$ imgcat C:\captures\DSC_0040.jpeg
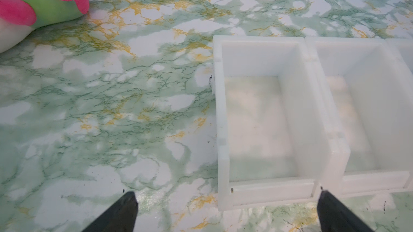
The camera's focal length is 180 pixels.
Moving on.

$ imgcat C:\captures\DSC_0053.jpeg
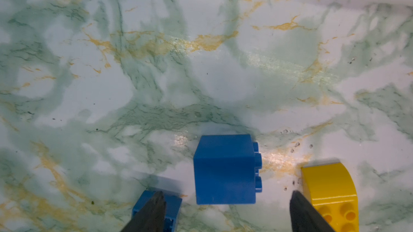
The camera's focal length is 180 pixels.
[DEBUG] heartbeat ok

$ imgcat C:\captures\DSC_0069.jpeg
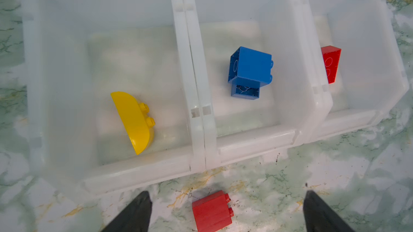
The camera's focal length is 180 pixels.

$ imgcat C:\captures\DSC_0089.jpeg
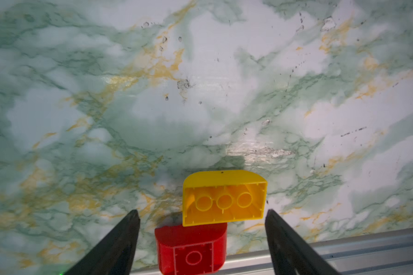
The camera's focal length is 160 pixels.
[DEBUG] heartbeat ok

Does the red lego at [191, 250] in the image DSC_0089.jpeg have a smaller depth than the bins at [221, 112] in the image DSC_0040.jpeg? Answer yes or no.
Yes.
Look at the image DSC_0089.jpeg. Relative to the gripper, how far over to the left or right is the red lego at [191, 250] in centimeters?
0.7 centimetres left.
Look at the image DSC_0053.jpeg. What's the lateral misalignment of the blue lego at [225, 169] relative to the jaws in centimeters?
0.1 centimetres right.
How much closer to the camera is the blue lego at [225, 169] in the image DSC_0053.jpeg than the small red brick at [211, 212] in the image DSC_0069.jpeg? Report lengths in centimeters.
9.0 centimetres.
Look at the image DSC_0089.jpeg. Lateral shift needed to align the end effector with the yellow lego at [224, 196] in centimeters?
1.9 centimetres right.
